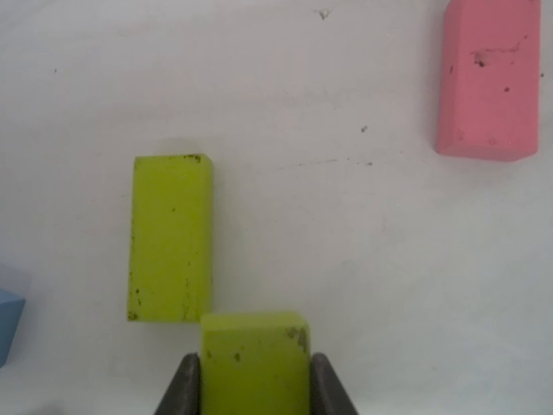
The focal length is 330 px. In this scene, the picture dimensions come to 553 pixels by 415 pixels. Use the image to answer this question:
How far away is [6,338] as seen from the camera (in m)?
0.141

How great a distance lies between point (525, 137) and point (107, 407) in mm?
188

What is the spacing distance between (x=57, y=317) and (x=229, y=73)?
126 mm

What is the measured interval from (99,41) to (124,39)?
0.51 inches

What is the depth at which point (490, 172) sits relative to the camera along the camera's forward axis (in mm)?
137

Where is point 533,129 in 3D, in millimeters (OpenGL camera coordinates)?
(90, 26, -122)

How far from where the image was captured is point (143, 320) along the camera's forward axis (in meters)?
0.127

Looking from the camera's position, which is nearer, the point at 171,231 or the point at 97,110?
the point at 171,231

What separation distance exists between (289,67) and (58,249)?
128mm

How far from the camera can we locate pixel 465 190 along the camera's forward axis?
0.450 feet

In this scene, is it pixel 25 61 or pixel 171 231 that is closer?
pixel 171 231

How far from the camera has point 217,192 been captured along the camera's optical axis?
0.471 feet

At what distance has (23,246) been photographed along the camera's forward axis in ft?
0.485

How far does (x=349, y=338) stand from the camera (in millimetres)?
136

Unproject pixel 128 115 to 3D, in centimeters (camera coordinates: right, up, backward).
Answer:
(-6.9, 4.0, -14.9)

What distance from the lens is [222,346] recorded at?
0.089 metres

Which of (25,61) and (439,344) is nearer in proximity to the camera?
(439,344)

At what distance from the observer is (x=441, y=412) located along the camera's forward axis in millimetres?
132

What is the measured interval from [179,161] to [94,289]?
67 millimetres

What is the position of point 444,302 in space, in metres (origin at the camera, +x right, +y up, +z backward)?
(0.063, -0.033, -0.135)

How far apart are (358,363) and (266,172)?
0.079 m
